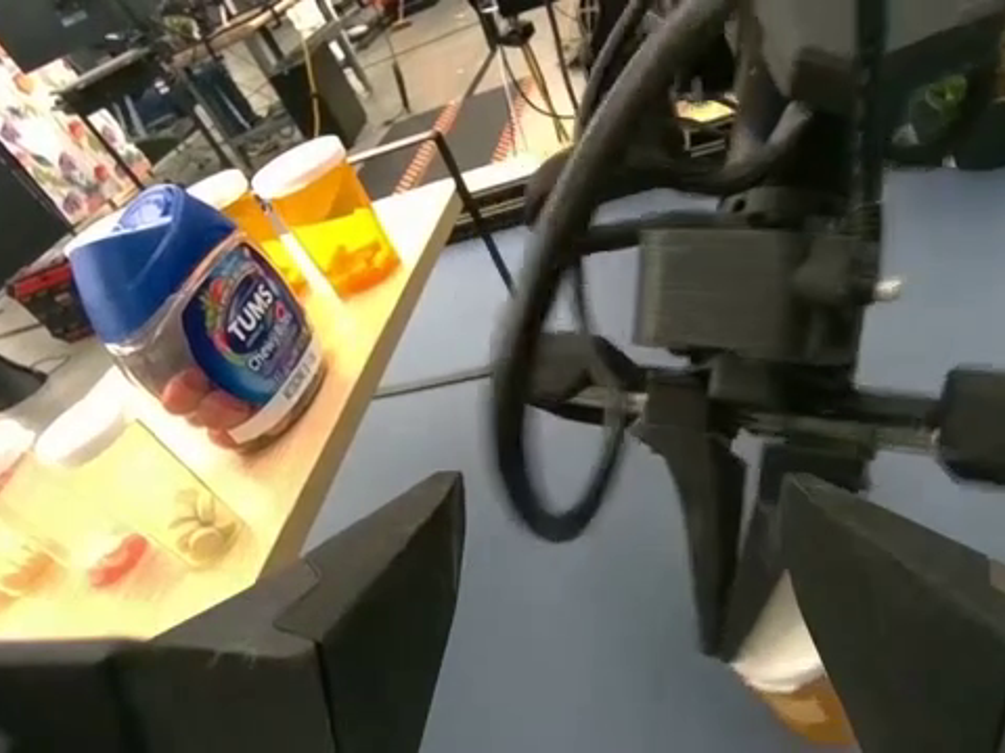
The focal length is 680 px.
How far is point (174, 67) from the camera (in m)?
3.411
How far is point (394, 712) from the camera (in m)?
0.074
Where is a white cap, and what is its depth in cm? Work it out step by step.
Pixel: (313, 157)
Edge pixels: (255, 193), (339, 142)
Apparent span = √((339 - 255)² + (193 - 142)²) = 98 px
True span ≈ 4.5 cm
Depth = focal length · true span / apparent span = 680 · 4.5 / 98 = 31.2 cm
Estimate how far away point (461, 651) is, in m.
0.342
